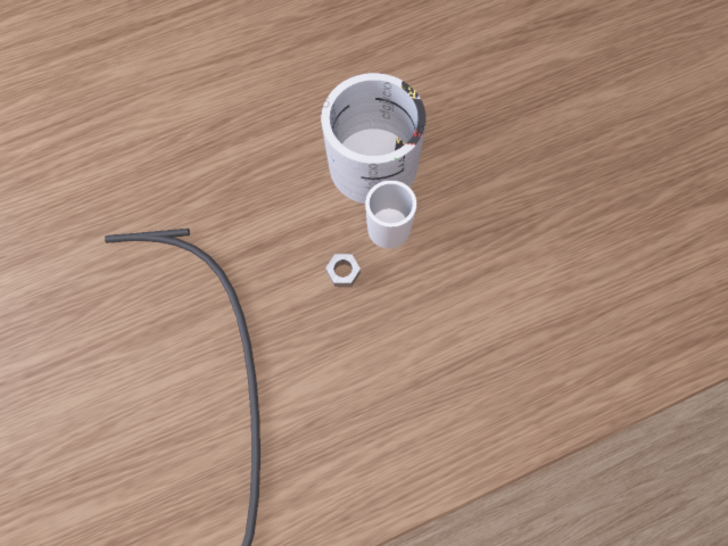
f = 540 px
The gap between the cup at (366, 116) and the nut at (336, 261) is 1.6 inches.
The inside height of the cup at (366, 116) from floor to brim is 2.1 inches.
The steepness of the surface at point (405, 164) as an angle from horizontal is 90 degrees.
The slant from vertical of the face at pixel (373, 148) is 90 degrees.
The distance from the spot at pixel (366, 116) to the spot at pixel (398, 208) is 2.7 inches.
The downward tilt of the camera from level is 72 degrees.
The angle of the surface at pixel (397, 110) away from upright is 0 degrees.
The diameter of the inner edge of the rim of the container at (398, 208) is 1.1 inches.
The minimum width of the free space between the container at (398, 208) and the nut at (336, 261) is 0.7 inches.
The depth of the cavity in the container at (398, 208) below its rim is 1.4 inches.
